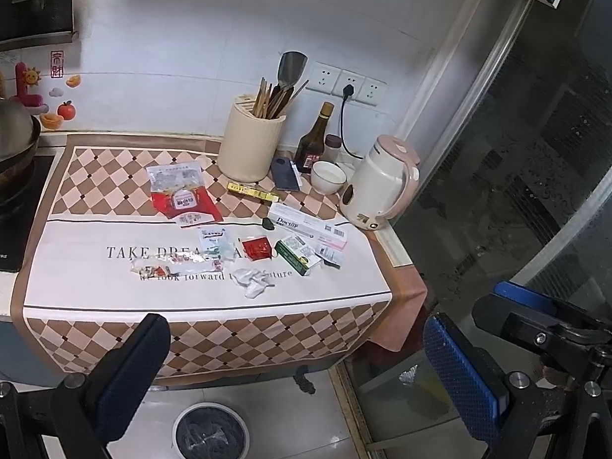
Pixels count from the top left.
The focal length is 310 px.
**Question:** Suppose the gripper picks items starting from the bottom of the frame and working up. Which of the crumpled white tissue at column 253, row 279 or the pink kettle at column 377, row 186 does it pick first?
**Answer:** the crumpled white tissue

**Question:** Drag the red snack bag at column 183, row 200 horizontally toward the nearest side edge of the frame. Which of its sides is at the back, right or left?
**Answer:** right

